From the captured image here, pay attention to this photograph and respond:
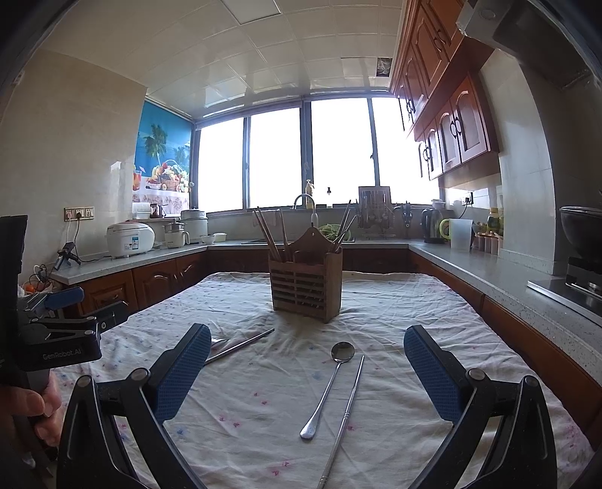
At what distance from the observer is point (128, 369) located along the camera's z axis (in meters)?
0.244

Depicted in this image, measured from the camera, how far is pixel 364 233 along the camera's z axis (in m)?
1.812

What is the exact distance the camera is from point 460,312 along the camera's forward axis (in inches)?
16.22

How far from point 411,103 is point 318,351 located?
1816mm

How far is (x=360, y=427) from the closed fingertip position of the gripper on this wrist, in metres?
0.154

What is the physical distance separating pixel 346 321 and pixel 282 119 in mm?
2380

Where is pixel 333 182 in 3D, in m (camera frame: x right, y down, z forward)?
(0.262, -0.731, 2.137)

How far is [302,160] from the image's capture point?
2.162 metres

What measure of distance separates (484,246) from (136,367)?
53.42 inches

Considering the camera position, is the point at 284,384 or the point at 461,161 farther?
the point at 461,161

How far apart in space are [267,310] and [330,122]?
218.4 centimetres

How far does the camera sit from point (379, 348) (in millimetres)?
336

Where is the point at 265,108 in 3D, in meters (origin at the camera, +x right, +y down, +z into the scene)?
(-0.444, -1.640, 2.135)

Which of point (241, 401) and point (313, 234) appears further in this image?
point (313, 234)

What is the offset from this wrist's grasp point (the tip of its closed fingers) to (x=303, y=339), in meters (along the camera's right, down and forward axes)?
(-0.006, 0.104, 0.255)

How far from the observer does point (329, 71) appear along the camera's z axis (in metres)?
1.558

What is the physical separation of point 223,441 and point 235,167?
255.9 centimetres

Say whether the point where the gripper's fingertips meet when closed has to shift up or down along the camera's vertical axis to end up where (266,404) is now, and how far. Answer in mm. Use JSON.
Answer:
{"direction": "down", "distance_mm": 131}

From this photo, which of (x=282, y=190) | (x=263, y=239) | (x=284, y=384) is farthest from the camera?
(x=282, y=190)

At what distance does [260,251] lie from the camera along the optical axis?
5.180 feet

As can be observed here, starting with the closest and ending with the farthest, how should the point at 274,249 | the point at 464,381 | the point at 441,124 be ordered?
the point at 464,381, the point at 274,249, the point at 441,124

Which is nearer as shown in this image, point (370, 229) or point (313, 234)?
point (313, 234)

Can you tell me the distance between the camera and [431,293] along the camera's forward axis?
0.553 m

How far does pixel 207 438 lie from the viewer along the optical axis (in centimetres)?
16.1

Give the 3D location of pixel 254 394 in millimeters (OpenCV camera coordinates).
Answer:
(-63, 165, 242)

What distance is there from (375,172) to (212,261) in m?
1.655

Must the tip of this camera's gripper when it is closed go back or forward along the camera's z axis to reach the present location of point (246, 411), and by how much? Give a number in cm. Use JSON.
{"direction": "forward", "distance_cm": 8.0}
